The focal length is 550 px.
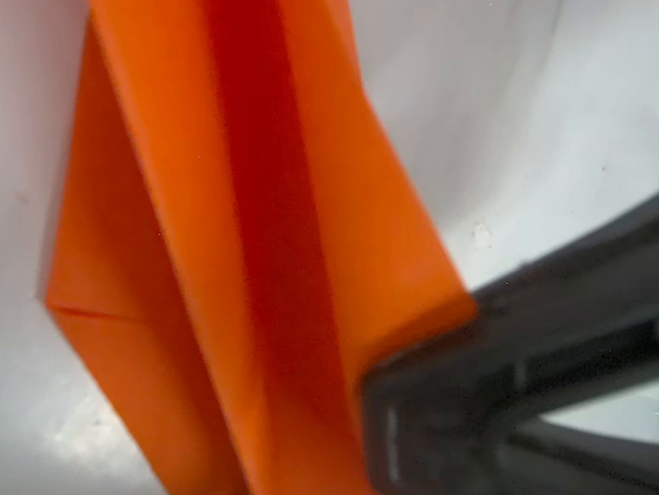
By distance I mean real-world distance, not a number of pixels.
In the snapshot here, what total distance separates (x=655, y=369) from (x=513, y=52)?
0.115 metres

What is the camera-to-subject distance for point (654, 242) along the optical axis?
6.4 cm

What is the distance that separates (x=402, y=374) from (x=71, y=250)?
0.044 meters

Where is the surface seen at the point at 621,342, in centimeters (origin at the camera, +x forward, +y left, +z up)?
(5.8, -2.9, -0.9)

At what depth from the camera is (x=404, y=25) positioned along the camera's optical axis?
0.380ft

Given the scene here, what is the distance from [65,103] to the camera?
0.065 meters

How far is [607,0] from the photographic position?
0.670ft

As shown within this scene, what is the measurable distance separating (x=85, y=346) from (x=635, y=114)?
0.772 feet

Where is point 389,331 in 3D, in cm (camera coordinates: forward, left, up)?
(6.5, -0.7, -0.9)

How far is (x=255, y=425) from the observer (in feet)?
0.283

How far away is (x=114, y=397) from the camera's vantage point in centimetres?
7.5

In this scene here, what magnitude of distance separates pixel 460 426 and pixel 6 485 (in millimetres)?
56

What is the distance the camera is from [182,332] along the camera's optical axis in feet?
0.267

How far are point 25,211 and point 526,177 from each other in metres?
0.139

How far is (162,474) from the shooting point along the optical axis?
3.19 inches

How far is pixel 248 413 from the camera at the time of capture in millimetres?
83

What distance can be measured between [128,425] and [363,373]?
0.036m

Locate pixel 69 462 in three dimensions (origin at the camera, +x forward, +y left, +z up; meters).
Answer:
(0.071, 0.035, -0.027)
